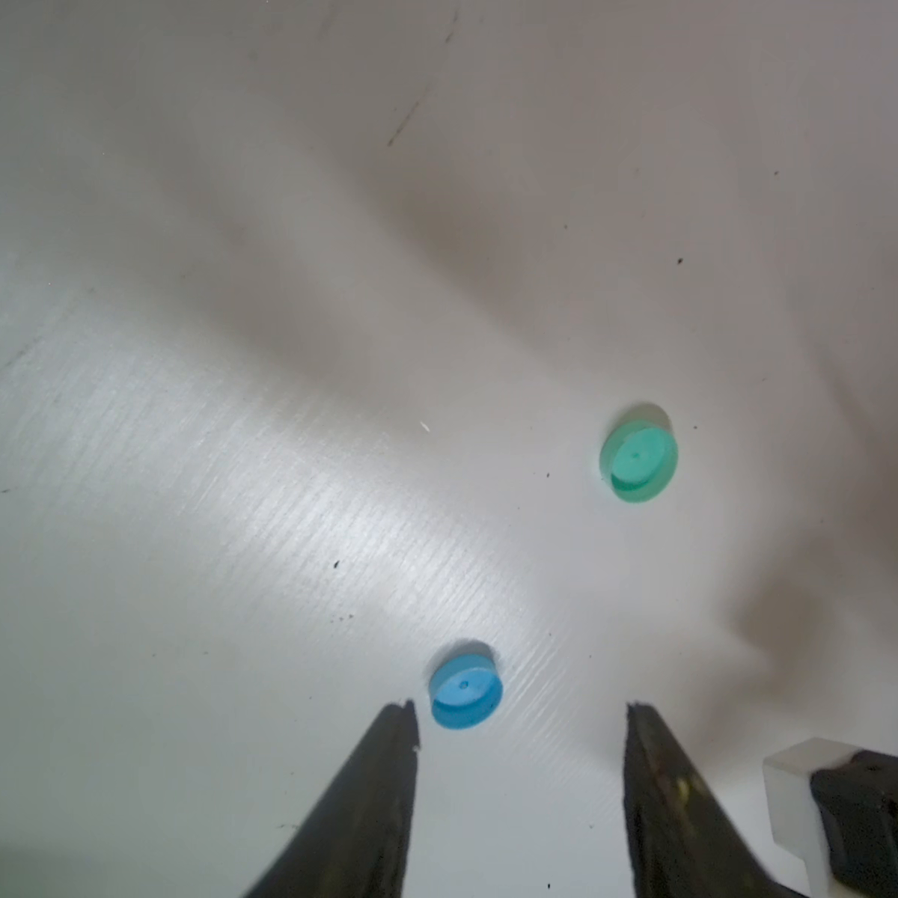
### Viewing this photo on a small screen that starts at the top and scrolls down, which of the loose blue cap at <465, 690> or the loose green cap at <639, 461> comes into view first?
the loose green cap

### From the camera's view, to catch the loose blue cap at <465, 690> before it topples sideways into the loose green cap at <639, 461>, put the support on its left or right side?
right

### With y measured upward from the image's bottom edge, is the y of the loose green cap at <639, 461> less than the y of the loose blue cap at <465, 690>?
no

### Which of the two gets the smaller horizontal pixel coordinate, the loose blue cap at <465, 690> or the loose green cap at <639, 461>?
the loose blue cap

